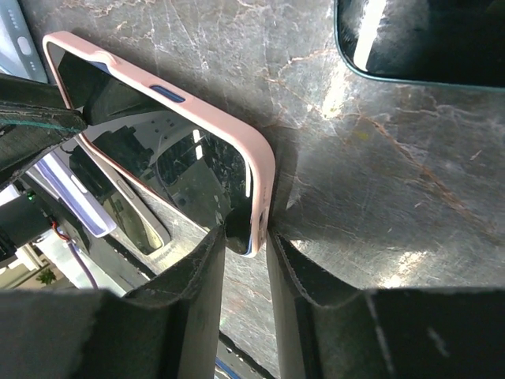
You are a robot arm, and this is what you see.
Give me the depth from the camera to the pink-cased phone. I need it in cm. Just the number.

11

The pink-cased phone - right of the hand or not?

Nope

